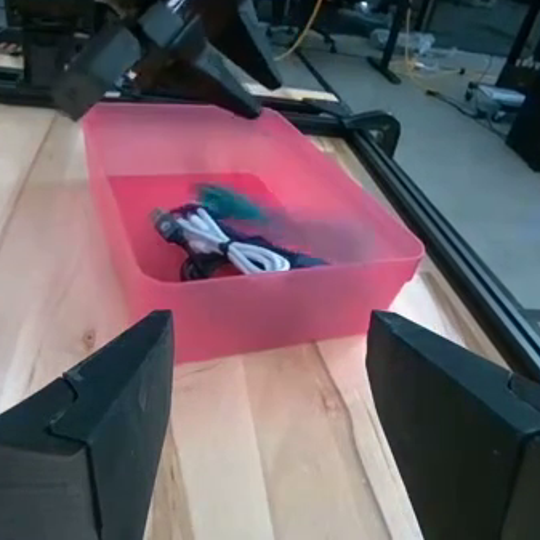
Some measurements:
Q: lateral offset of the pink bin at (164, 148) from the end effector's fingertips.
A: left by 0.076 m
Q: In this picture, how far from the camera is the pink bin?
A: roughly 0.496 m
